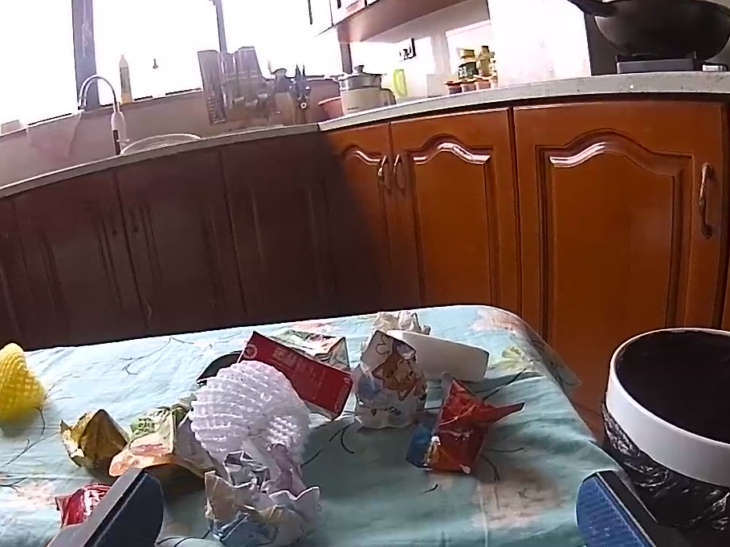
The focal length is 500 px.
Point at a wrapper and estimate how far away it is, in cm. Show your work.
Location: (390, 385)
Edge pixels: (389, 427), (391, 336)
Span in pixels = √((391 − 389)² + (427 − 336)²) = 91 px
True span ≈ 6.9 cm
Depth = focal length × true span ÷ span in pixels = 500 × 6.9 ÷ 91 = 37.9 cm
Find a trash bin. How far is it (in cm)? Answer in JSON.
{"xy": [694, 410], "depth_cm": 40.0}
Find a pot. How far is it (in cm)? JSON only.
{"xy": [662, 26], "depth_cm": 70.3}
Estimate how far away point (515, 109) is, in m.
0.89
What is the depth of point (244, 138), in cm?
154.3
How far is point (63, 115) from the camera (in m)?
1.66
